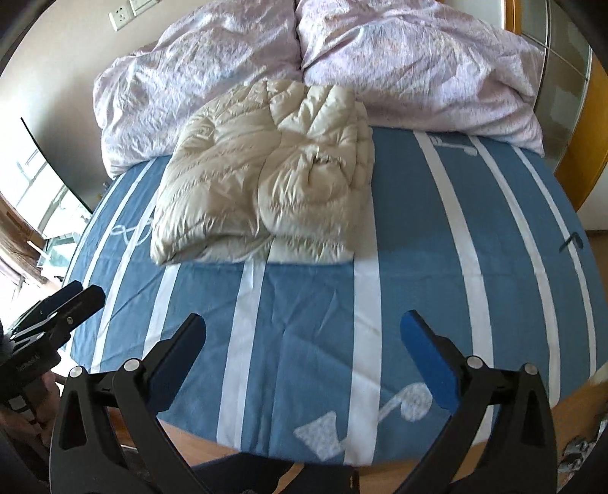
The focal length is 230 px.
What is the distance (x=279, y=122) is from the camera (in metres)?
0.285

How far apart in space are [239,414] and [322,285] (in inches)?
6.41

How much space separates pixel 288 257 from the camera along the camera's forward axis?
9.75 inches

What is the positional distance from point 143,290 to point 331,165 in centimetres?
30.6

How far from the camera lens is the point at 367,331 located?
21.2 cm

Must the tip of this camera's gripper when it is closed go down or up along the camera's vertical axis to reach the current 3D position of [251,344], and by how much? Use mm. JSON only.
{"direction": "down", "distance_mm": 63}

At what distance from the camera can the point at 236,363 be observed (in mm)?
216

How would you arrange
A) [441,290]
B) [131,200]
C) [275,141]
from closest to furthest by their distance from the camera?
1. [441,290]
2. [275,141]
3. [131,200]

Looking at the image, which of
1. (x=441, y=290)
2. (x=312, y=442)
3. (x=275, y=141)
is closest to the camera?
(x=312, y=442)

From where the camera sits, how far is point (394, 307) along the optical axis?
219 mm

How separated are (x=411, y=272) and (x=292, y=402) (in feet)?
0.591

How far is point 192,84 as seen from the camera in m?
0.375

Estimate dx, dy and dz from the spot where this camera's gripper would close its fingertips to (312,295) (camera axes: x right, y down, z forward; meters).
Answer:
(0.009, 0.012, 0.114)

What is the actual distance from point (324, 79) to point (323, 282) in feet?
1.248

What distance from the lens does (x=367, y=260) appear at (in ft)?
0.830

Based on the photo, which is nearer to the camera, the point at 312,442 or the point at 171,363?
the point at 171,363

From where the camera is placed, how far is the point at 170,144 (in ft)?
1.491

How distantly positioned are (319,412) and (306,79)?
533 mm

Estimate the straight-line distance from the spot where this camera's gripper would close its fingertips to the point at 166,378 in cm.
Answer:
8.2

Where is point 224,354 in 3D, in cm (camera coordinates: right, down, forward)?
(-8.4, 11.3, 22.2)

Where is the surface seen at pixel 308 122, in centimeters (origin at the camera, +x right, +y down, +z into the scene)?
(0.7, -16.1, 27.2)

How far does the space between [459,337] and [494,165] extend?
328 millimetres

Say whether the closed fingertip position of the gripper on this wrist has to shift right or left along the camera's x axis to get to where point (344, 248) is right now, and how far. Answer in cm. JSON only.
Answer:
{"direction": "right", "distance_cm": 4.0}

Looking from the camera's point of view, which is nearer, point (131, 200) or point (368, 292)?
point (368, 292)

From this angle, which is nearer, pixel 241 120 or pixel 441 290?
pixel 441 290

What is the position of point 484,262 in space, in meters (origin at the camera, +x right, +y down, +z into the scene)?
(0.217, 0.017, 0.220)

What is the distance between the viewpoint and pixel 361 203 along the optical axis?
27.9cm
